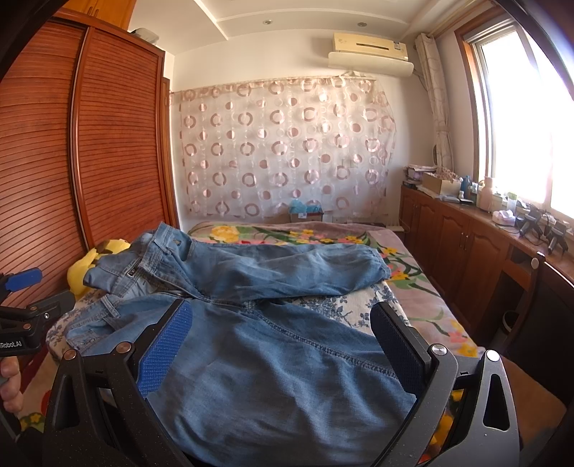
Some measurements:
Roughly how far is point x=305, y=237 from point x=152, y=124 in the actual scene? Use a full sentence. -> A straight line from point x=305, y=237 to point x=152, y=124 would be 1267 mm long.
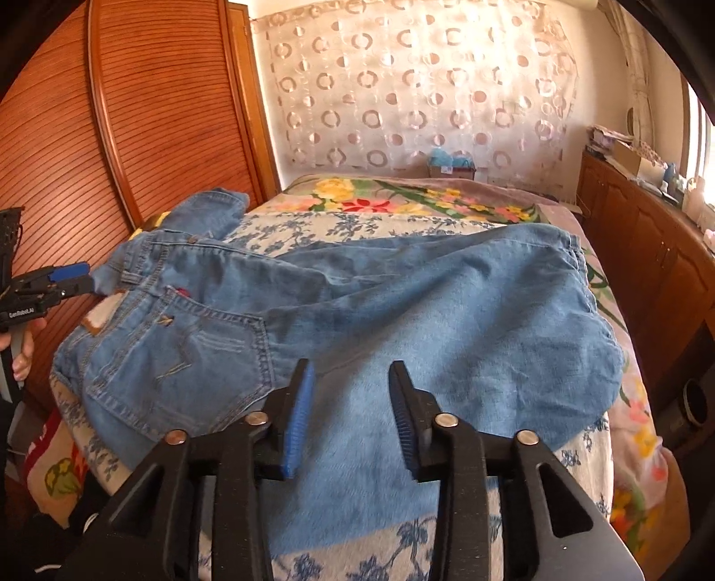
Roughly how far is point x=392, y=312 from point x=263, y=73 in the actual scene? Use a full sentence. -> A straight line from point x=392, y=312 to point x=263, y=73 would be 2420 mm long.
